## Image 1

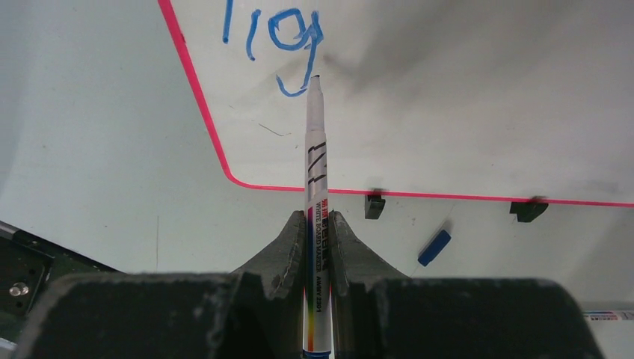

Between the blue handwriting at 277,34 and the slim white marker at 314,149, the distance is 6.3 centimetres.
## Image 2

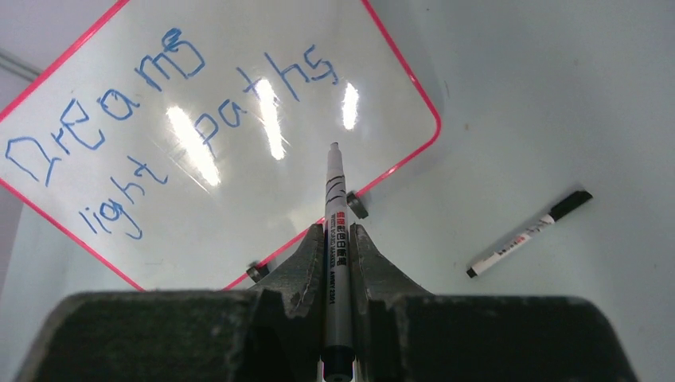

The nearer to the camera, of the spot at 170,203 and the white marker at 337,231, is the white marker at 337,231.
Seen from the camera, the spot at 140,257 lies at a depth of 41.1 centimetres.
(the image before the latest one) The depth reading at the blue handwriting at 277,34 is 15.6 centimetres.
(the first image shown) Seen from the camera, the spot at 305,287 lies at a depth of 11.8 centimetres.
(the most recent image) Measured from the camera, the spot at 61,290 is 58.5 centimetres away.
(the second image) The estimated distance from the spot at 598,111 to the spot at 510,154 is 9.7 centimetres.
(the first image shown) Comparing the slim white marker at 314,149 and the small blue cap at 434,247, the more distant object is the small blue cap.
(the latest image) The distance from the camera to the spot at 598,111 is 35.7 centimetres.
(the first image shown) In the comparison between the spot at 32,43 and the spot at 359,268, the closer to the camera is the spot at 359,268.
